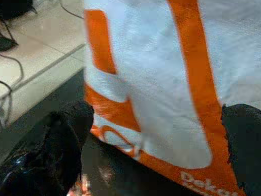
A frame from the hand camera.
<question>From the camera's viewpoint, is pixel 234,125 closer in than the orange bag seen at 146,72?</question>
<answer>Yes.</answer>
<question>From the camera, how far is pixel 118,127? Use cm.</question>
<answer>23.0 cm.</answer>
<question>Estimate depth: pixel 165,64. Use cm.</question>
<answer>15.2 cm.</answer>
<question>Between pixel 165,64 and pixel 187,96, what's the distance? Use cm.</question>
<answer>3.0 cm.</answer>
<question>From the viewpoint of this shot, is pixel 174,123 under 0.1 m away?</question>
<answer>No.</answer>
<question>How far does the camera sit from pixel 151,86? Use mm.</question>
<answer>170 mm.</answer>
